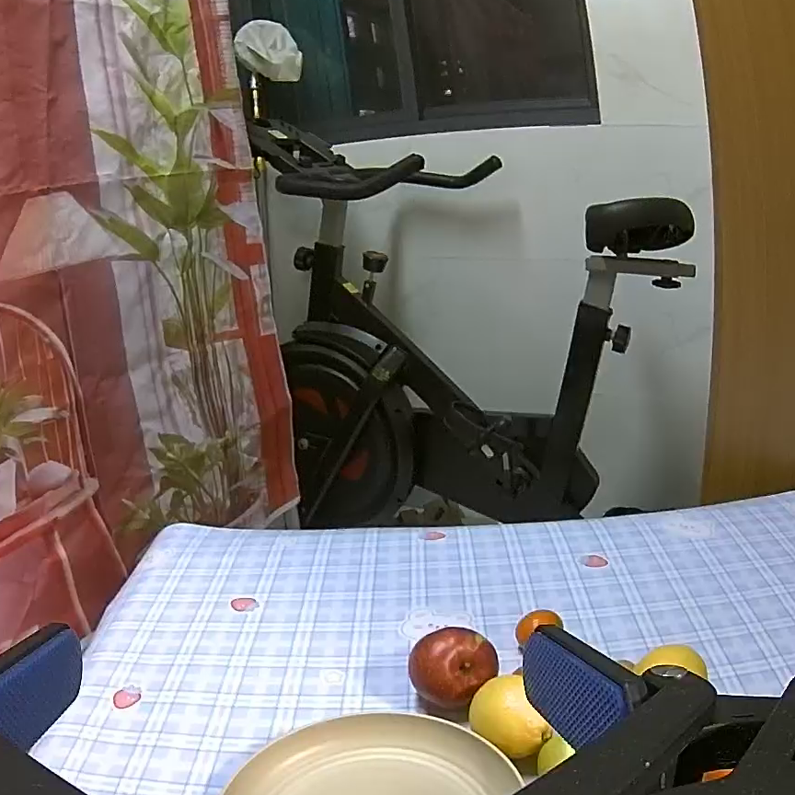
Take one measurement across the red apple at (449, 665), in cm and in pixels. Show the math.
True span ≈ 6.4 cm
Edges: (420, 698), (479, 633)
Span in pixels = √((479 − 420)² + (698 − 633)²) = 88 px
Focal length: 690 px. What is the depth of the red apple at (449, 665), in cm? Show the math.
Distance = focal length × true span ÷ span in pixels = 690 × 6.4 ÷ 88 = 50.2 cm
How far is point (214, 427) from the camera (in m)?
1.335
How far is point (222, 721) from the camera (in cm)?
51.2
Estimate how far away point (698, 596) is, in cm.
56.5
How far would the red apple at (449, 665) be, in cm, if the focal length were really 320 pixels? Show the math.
Distance = focal length × true span ÷ span in pixels = 320 × 6.4 ÷ 88 = 23.3 cm
